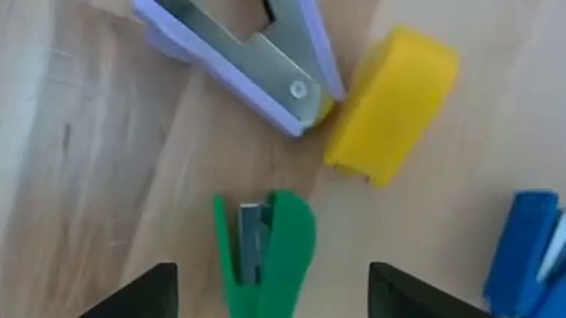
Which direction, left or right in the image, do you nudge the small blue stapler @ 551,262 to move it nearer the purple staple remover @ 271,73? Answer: Left.
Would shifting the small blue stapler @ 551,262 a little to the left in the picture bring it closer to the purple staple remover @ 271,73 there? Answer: Yes.
